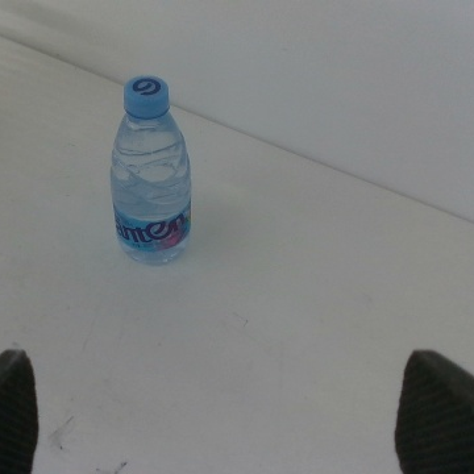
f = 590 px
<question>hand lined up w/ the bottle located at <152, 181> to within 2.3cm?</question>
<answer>no</answer>
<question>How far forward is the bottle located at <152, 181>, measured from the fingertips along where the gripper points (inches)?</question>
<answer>Along the tool axis, the bottle located at <152, 181> sits beyond the tool tip by 13.1in.</answer>
